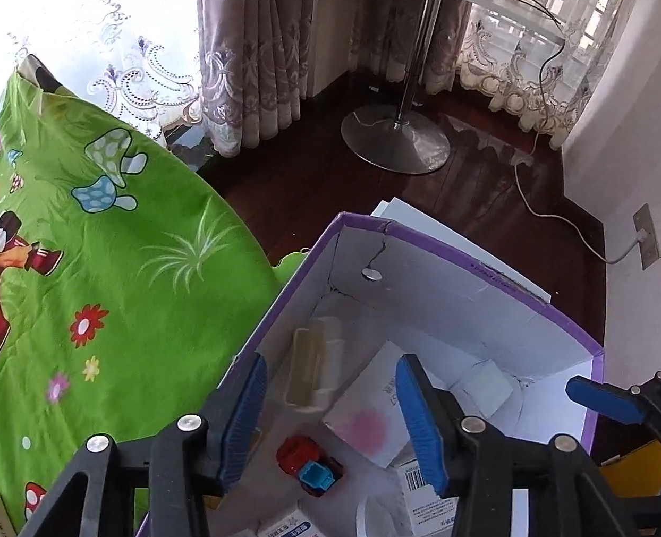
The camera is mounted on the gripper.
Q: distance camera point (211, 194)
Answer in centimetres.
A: I'd estimate 22 cm.
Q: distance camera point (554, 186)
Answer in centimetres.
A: I'd estimate 117 cm.
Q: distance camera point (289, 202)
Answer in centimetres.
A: I'd estimate 100 cm.
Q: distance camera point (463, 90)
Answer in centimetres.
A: I'd estimate 128 cm.
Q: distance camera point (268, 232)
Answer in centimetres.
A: I'd estimate 94 cm.
